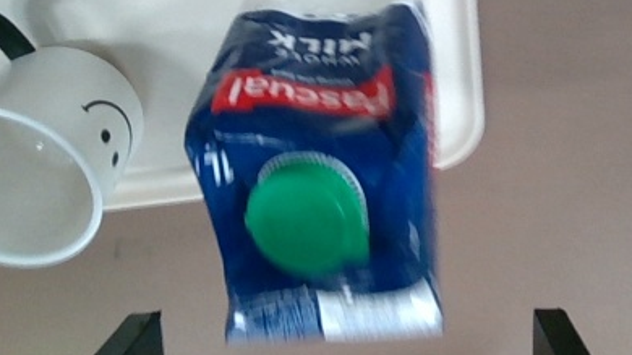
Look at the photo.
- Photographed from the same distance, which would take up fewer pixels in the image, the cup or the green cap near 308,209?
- The green cap
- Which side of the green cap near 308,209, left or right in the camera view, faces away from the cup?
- Right
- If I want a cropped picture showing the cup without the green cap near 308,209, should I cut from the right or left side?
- Right
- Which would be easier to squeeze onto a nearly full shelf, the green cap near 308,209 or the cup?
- The green cap
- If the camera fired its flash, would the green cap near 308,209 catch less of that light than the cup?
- No
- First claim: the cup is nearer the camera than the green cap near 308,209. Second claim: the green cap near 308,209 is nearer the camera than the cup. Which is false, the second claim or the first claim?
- The first claim
